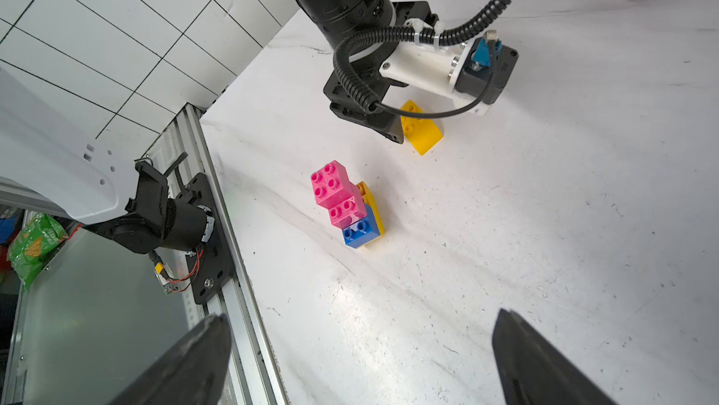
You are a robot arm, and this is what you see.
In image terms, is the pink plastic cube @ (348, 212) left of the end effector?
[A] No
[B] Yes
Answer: B
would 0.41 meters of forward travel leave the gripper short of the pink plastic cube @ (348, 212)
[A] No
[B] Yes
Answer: A
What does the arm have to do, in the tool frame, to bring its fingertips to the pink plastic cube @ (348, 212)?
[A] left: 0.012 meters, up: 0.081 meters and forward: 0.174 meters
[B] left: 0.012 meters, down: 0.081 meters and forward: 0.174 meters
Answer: B
